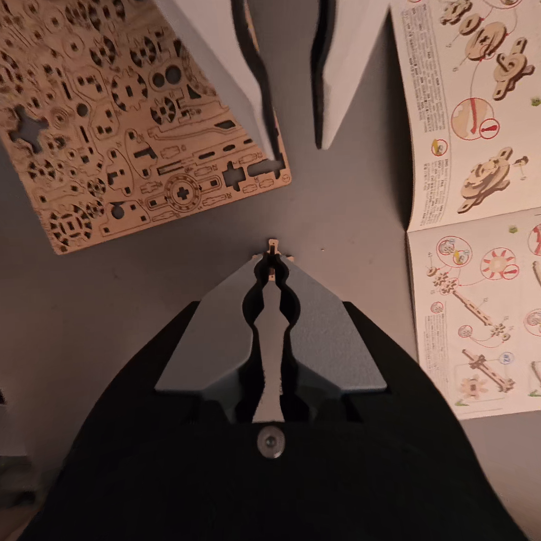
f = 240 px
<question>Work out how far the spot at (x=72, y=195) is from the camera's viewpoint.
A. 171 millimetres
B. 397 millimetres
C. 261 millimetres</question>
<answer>A</answer>
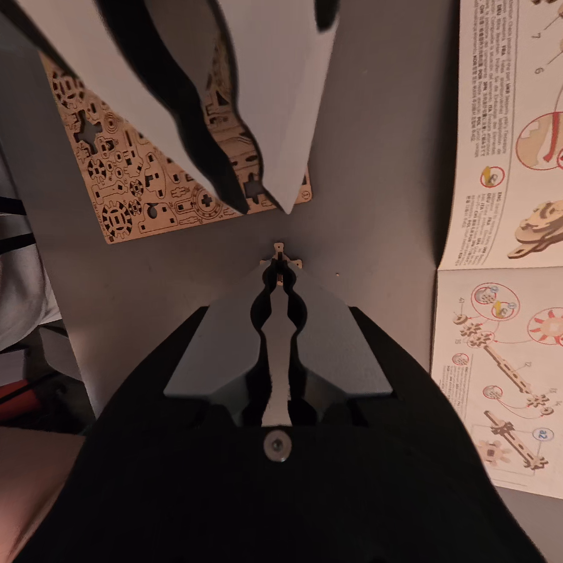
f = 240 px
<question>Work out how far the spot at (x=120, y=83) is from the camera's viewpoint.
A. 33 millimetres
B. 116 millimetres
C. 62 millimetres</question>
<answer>C</answer>
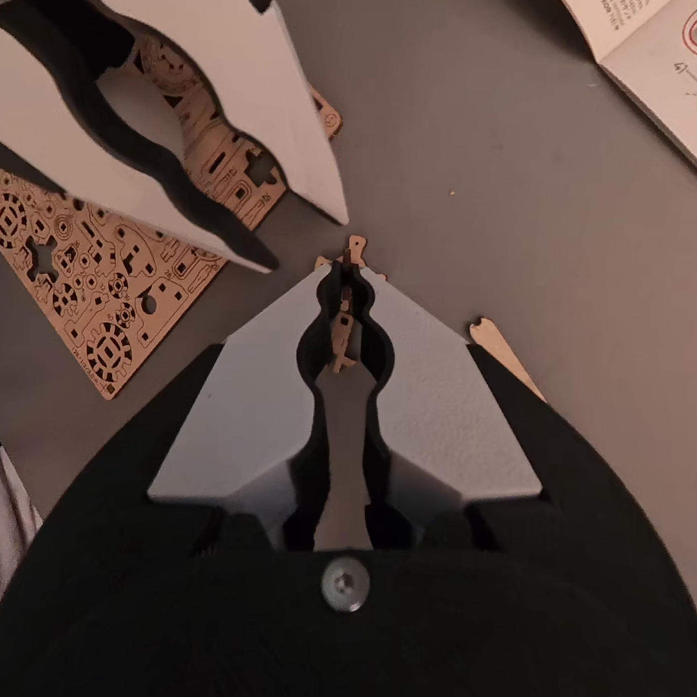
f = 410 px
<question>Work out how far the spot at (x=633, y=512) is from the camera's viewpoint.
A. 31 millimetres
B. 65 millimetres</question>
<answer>B</answer>
